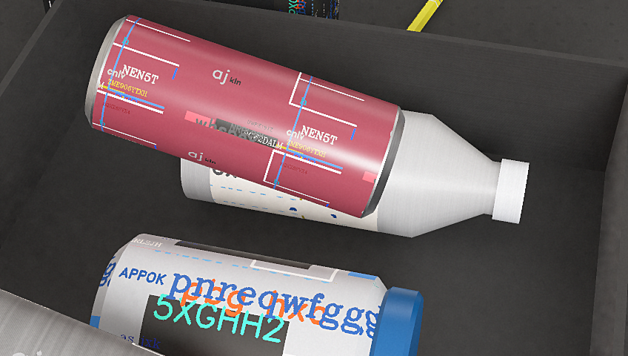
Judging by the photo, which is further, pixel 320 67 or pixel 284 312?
pixel 320 67

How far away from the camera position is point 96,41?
62.5 centimetres

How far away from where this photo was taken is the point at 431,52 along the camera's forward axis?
575mm

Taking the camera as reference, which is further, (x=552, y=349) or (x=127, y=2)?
(x=127, y=2)

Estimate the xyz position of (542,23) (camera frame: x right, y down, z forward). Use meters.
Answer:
(0.141, -0.095, 0.699)

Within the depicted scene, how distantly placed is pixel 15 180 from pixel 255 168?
0.151 meters

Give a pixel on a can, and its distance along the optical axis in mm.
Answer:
[244,116], 478 mm

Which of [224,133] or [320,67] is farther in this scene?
[320,67]

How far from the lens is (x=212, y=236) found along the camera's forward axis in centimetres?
57.2

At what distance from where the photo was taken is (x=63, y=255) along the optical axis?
0.564 metres

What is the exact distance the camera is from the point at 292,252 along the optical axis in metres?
0.565

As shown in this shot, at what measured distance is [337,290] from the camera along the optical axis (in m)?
0.455

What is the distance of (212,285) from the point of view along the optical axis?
0.456 meters

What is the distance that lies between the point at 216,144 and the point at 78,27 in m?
0.174

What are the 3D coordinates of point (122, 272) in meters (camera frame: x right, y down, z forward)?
(-0.078, 0.038, 0.461)

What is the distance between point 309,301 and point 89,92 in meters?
0.131

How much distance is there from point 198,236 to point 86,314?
0.231 feet

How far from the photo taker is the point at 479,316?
0.537 meters
